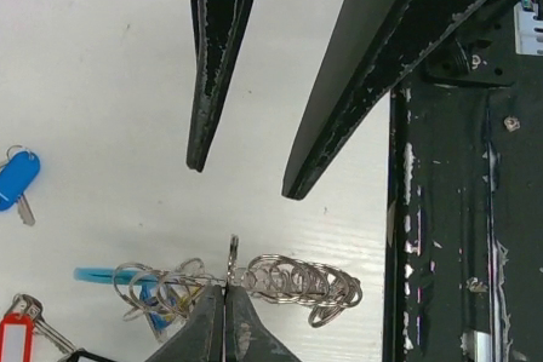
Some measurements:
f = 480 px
Q1. fingertips short of the blue-tagged key at (10,184) after moving the gripper 30 centimetres forward?
A1. no

Q2. In screen terms, is the red-tagged key at (15,329) up or down from the blue-tagged key at (10,184)?
A2. down

Q3. Keeping the gripper fixed, does the red-tagged key at (15,329) need to slide rightward to come in line with it?
A3. yes

Q4. For the blue-tagged key at (10,184) to end up horizontally centred in the image, which way sideways does it need to move?
A4. right

